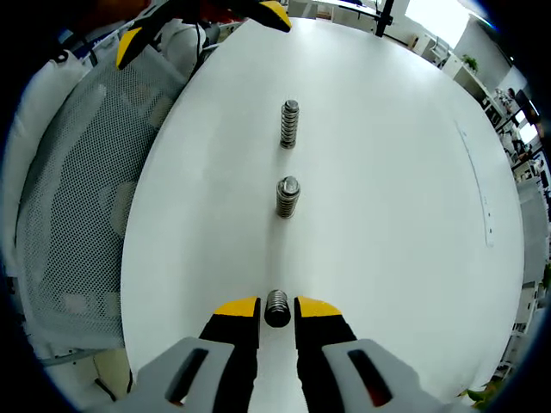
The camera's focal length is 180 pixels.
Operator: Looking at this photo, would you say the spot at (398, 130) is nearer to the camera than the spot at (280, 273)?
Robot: No
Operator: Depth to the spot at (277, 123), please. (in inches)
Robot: 8 inches
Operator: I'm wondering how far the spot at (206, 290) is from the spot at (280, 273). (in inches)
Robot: 3 inches
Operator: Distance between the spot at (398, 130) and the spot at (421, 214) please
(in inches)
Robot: 5 inches
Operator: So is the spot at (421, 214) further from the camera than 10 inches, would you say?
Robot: No
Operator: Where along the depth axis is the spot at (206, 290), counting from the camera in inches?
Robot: 6 inches
